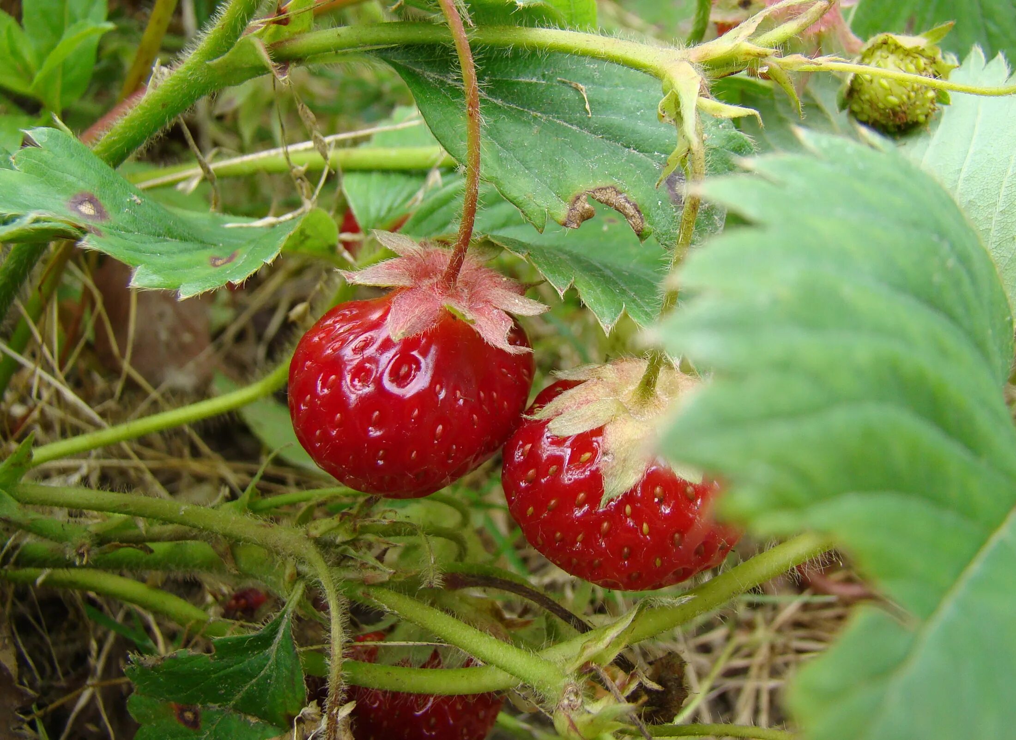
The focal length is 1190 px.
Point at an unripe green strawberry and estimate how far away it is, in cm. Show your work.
Pixel: (895, 93)
Edges: (865, 122), (947, 24)
Size in the image = sqrt((947 - 865)^2 + (122 - 24)^2) = 128 px
Actual size: about 1.6 cm
Depth = focal length * actual size / size in the image = 1190 * 1.6 / 128 = 14.9 cm
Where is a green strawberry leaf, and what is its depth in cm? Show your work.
Pixel: (559, 132)
Edges: (376, 53), (681, 187)
Size in the image = sqrt((681 - 376)^2 + (187 - 53)^2) = 333 px
Actual size: about 3.9 cm
Depth = focal length * actual size / size in the image = 1190 * 3.9 / 333 = 13.9 cm
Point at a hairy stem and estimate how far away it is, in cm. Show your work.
Pixel: (476, 38)
Edges: (272, 47), (674, 53)
Size in the image = sqrt((674 - 272)^2 + (53 - 47)^2) = 402 px
Actual size: about 4.5 cm
Depth = focal length * actual size / size in the image = 1190 * 4.5 / 402 = 13.3 cm
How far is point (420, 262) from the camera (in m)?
0.131
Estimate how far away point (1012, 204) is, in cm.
14.5
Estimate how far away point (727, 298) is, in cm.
8.4
